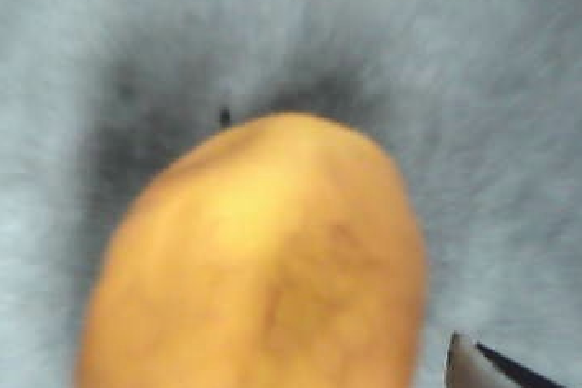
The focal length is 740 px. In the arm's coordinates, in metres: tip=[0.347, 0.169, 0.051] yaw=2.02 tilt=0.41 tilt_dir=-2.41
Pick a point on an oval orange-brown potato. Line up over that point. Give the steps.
Oval orange-brown potato: pixel (257, 301)
Going straight down, the gripper lands at: (191, 352)
Gap right in the picture ~ 0.012 m
Gap up in the picture ~ 0.012 m
Picture right, in the arm's axes = (cos(yaw), sin(yaw)) = (cos(2.02), sin(2.02)) = (-0.434, 0.901)
Picture up, in the arm's axes = (-sin(yaw), cos(yaw)) = (-0.901, -0.434)
Move = gap right * picture right + gap up * picture up = 0.012 * (-0.434, 0.901) + 0.012 * (-0.901, -0.434) = (-0.016, 0.006) m
Goal = tip + move = (0.347, 0.169) + (-0.016, 0.006) = (0.331, 0.175) m
Length of the move = sqrt((-0.016)**2 + 0.006**2) = 0.017 m
Lined up before moving (within 0.02 m)? 0.017 < 0.02, so yes
